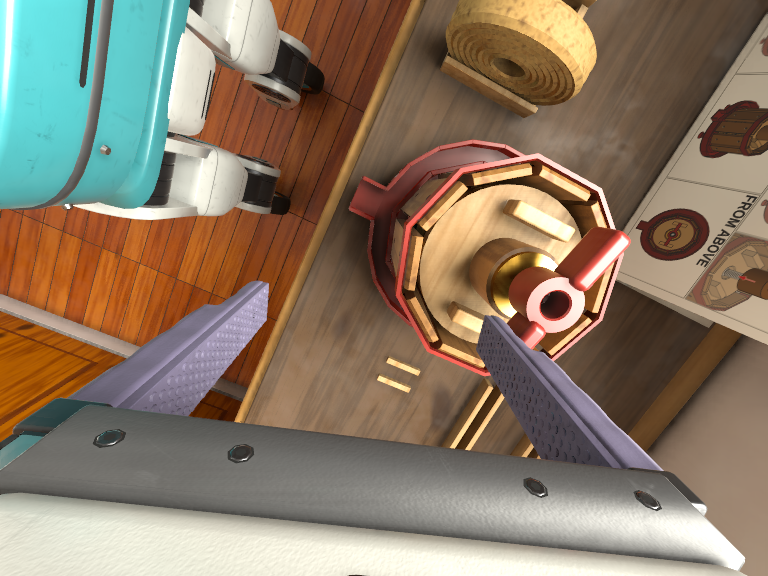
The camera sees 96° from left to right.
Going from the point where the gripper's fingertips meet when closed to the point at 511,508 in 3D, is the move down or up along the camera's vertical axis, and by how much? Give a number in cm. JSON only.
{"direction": "down", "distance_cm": 2.3}

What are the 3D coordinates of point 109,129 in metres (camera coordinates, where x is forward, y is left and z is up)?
(0.247, 0.197, 0.114)

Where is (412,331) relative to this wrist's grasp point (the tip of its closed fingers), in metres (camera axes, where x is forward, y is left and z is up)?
(0.263, -0.044, -0.042)

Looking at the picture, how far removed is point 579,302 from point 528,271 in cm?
3.4

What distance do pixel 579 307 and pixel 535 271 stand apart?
32 mm

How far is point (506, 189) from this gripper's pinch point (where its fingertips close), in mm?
149

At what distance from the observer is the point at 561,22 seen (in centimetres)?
25.7

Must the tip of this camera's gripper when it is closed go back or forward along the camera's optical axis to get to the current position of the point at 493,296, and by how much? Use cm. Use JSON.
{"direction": "forward", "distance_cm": 3.0}

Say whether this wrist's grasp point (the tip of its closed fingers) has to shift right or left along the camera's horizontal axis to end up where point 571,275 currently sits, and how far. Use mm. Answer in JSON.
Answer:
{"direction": "right", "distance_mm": 111}

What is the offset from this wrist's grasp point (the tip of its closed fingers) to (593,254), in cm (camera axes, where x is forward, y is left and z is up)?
(-1.9, -12.0, 3.6)

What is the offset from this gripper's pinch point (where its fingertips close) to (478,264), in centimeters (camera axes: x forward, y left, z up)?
(5.6, -7.7, 3.6)

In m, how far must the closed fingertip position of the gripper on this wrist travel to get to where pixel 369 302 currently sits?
0.25

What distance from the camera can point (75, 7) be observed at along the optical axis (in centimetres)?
19.5

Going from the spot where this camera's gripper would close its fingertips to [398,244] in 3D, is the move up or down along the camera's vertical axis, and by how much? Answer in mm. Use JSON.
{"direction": "up", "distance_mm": 58}

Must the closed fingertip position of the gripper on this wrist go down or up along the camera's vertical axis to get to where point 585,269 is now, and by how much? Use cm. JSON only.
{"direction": "up", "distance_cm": 2.8}

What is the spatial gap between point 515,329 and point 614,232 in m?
0.07

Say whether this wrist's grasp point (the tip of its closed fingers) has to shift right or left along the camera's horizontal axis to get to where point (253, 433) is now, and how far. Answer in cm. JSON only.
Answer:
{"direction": "left", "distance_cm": 2.2}

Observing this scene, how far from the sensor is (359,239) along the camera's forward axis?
17.04 inches

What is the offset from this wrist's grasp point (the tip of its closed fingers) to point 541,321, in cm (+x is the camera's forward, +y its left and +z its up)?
(-0.5, -9.7, -0.2)

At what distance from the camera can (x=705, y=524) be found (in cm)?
6.7
